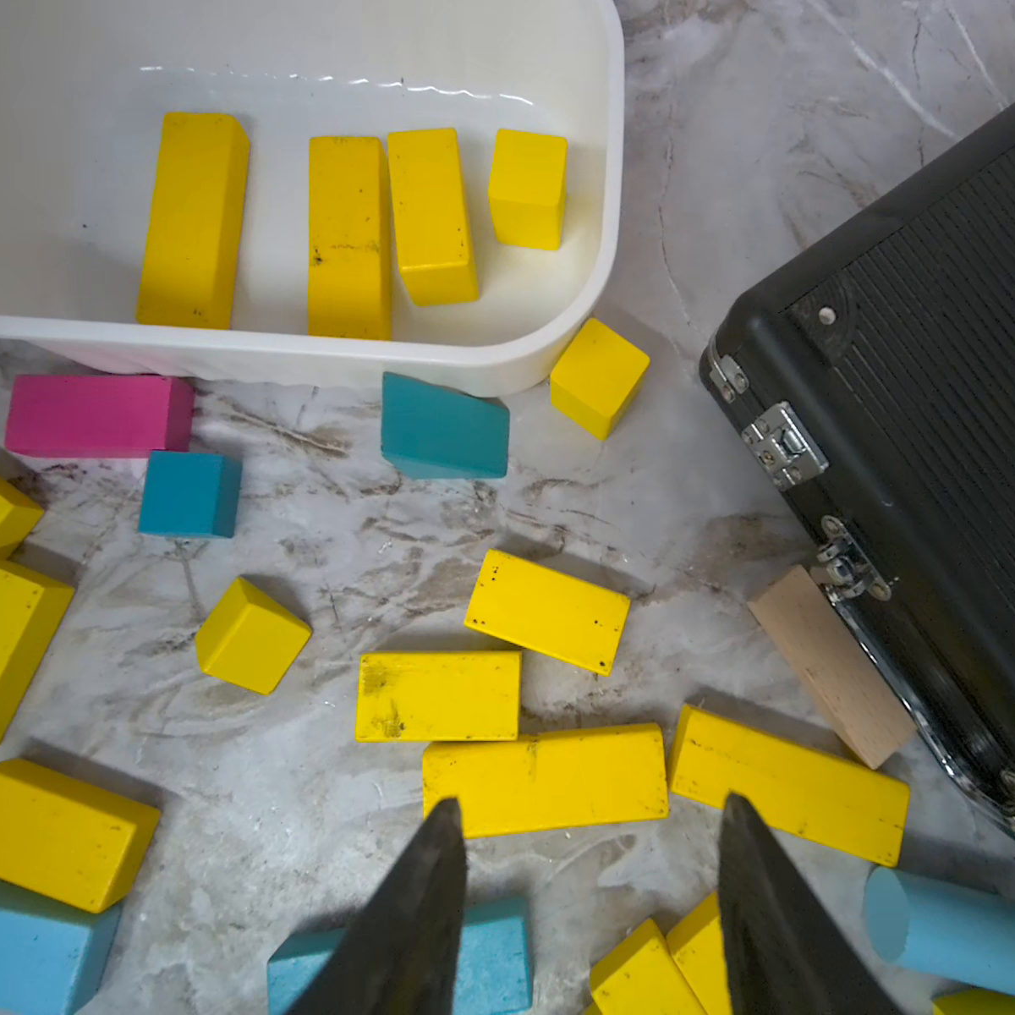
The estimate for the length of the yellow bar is 9cm.
